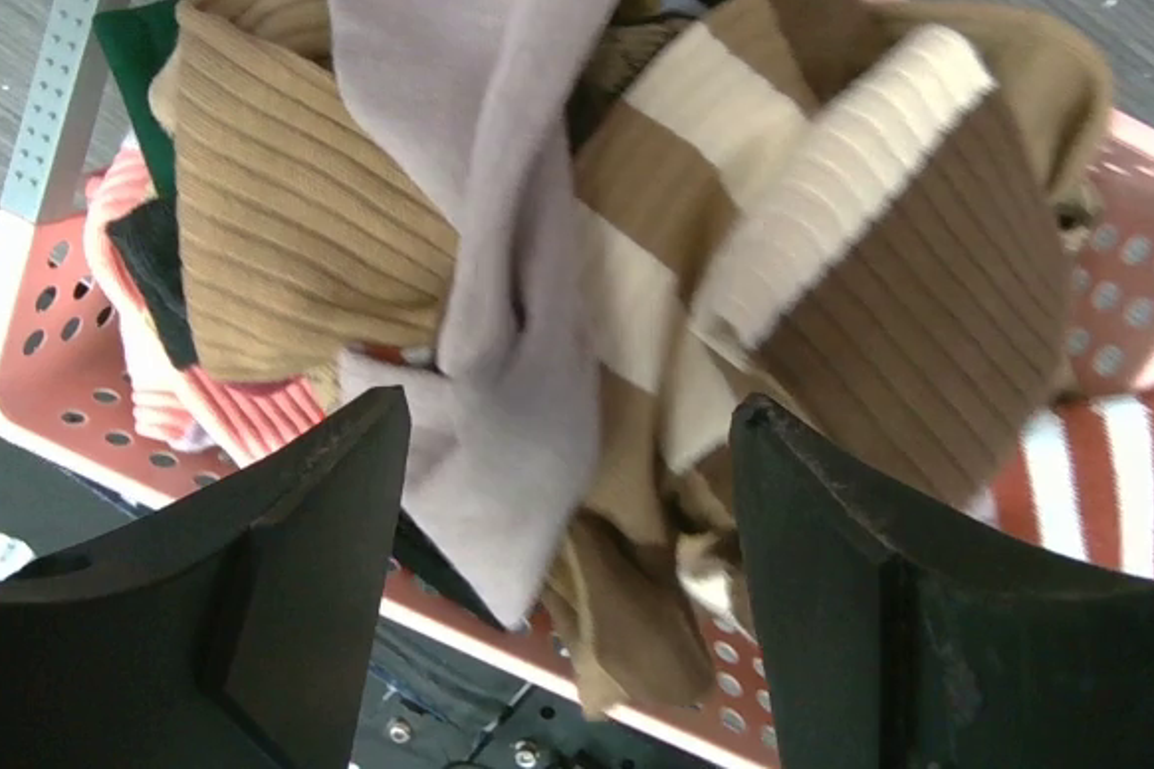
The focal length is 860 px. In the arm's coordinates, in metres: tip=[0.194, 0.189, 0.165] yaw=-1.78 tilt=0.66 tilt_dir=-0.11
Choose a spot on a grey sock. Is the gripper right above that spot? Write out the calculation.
Grey sock: at (484, 115)
Where the gripper would land: (564, 397)
Error right in the picture ≈ -0.016 m
Error up in the picture ≈ 0.050 m
Picture right, in the arm's axes = (cos(yaw), sin(yaw)) = (cos(-1.78), sin(-1.78)) = (-0.208, -0.978)
Picture up, in the arm's axes = (-sin(yaw), cos(yaw)) = (0.978, -0.208)
Move = error right · picture right + error up · picture up = -0.016 · (-0.208, -0.978) + 0.050 · (0.978, -0.208) = (0.052, 0.005) m
New position = tip + move = (0.194, 0.189) + (0.052, 0.005) = (0.246, 0.194) m
Distance to move = √(0.052² + 0.005²) = 0.052 m
Lined up (within 0.02 m)? 0.052 ≥ 0.02, so no
